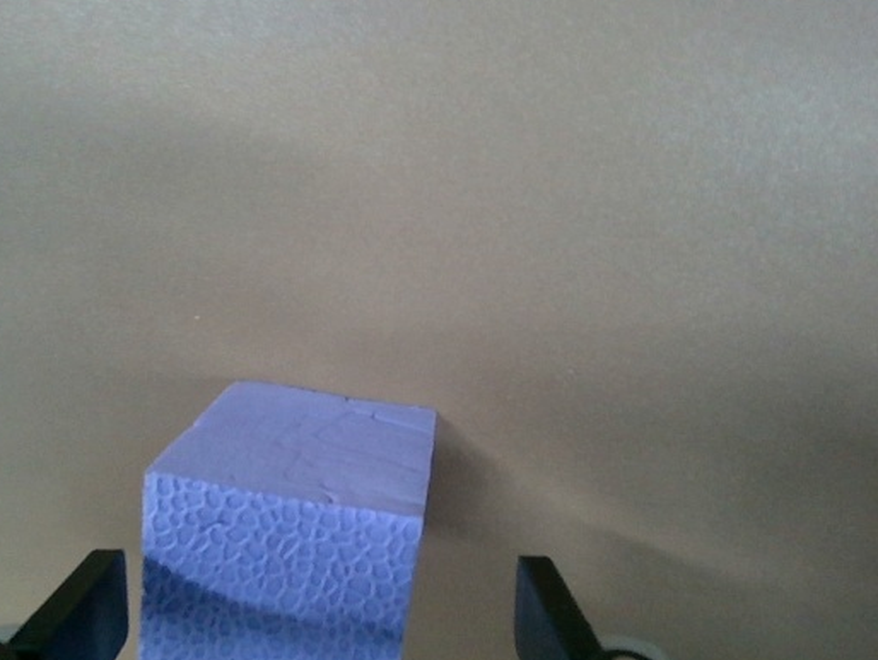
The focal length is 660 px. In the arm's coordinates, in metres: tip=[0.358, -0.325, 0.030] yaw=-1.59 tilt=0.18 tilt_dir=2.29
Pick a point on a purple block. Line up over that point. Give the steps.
Purple block: at (287, 577)
Going straight down, the gripper lands at: (322, 587)
Offset right in the picture ≈ -0.001 m
Offset up in the picture ≈ 0.018 m
Picture right, in the arm's axes = (cos(yaw), sin(yaw)) = (cos(-1.59), sin(-1.59)) = (-0.019, -1.000)
Picture up, in the arm's axes = (-sin(yaw), cos(yaw)) = (1.000, -0.019)
Move = offset right × picture right + offset up × picture up = -0.001 × (-0.019, -1.000) + 0.018 × (1.000, -0.019) = (0.018, 0.001) m
Target = tip + move = (0.358, -0.325) + (0.018, 0.001) = (0.376, -0.324) m
Length of the move = √(0.018² + 0.001²) = 0.018 m
Lined up already (within 0.02 m)? 0.018 < 0.02, so yes
